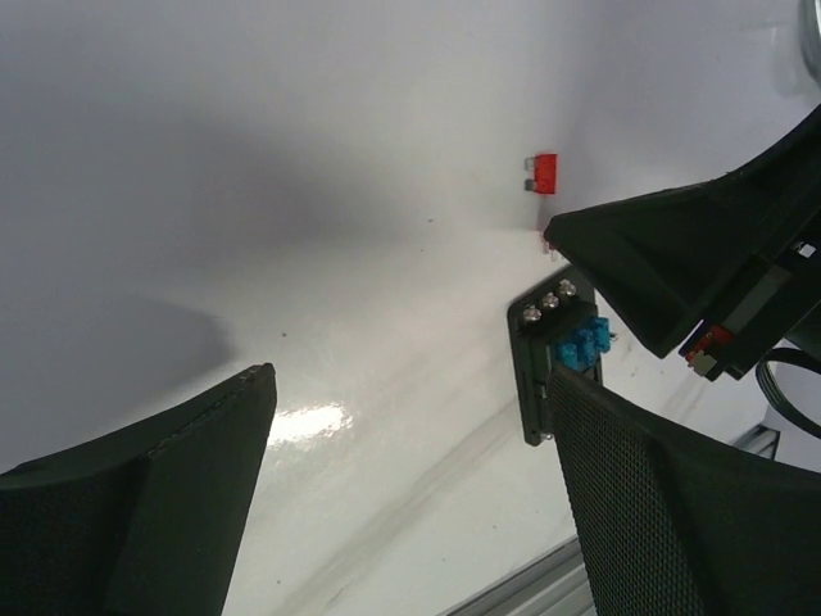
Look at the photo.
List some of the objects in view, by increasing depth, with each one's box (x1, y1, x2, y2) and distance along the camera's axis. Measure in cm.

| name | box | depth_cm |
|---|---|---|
| red fuse | [525, 153, 558, 195] | 23.4 |
| silver metal bolt | [522, 305, 541, 323] | 24.1 |
| blue plastic connector | [576, 329, 598, 370] | 24.1 |
| black plastic holder | [507, 266, 603, 447] | 24.9 |

